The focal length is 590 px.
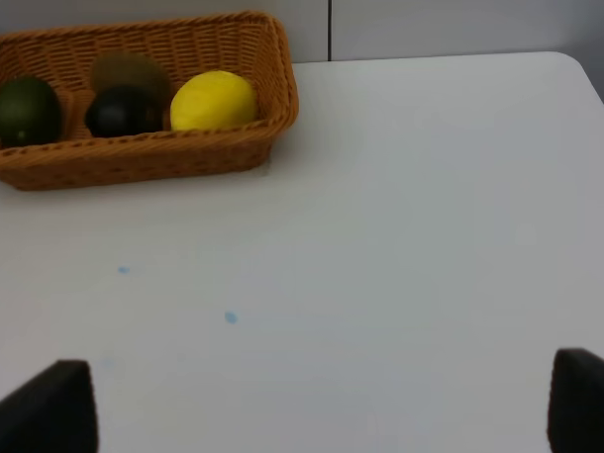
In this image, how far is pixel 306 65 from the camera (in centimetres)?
67.8

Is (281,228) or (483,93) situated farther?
(483,93)

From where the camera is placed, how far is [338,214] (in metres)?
0.518

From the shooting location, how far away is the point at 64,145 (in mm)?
484

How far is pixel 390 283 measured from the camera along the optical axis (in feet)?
1.523

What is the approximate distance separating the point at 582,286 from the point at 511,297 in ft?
0.182

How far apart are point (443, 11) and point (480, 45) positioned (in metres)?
0.065

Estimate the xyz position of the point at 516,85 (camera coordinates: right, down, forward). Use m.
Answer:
(0.225, -0.148, 0.634)

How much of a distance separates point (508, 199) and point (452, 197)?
0.048 metres

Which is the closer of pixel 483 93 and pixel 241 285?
pixel 241 285

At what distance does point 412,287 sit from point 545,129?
239 millimetres

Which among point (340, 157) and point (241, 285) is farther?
point (340, 157)

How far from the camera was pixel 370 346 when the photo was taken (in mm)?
427

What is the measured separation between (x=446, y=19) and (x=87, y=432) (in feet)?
2.020

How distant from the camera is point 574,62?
65.8 centimetres

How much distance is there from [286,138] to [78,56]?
0.759ft

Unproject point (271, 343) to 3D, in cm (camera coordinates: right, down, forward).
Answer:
(-2.2, 8.5, 43.3)

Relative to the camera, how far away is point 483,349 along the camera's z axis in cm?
42.2

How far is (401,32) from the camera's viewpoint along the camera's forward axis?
0.650 meters

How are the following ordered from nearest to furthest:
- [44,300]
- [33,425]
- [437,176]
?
[33,425], [44,300], [437,176]

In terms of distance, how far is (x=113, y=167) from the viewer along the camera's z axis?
1.689 ft

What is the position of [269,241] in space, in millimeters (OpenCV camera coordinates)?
(-27, 13, 500)

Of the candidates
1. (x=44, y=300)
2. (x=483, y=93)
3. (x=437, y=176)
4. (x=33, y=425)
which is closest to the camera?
(x=33, y=425)
